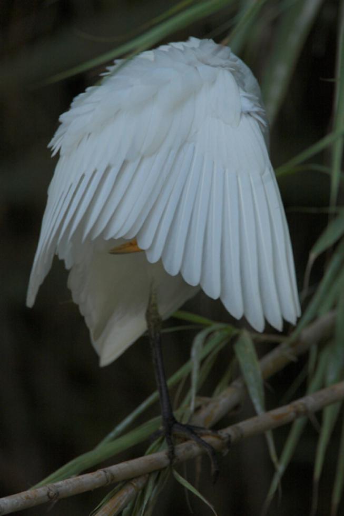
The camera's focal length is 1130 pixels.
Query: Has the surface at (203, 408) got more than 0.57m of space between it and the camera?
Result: Yes.
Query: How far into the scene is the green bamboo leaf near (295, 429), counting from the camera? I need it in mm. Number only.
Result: 1102
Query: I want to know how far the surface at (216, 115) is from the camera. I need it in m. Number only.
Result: 0.91
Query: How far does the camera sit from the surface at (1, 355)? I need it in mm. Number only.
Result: 1489
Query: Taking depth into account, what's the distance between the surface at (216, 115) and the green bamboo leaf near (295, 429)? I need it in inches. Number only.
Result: 14
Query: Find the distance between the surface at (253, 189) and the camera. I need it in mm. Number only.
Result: 860
